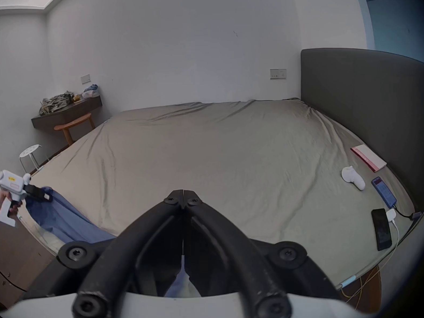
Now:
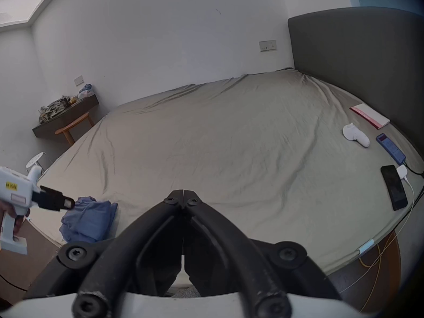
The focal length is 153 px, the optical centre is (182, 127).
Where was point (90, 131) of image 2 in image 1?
[90, 134]
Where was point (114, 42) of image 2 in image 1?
[127, 47]
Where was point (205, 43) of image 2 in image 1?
[217, 63]
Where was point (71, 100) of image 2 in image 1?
[75, 97]
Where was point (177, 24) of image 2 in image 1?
[193, 40]
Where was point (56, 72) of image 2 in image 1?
[64, 66]
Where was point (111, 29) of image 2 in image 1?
[126, 33]
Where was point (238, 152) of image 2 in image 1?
[242, 185]
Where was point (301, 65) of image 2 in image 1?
[307, 97]
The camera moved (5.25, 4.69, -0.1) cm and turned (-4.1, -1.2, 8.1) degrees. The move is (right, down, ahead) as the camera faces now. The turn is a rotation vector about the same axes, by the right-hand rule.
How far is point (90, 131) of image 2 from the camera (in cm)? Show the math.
In image 1: (90, 134)
Lens distortion: too large to triangulate
Depth ≈ 119.4 cm
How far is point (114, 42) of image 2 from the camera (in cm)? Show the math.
In image 1: (127, 47)
Lens distortion: too large to triangulate
Depth ≈ 136.9 cm
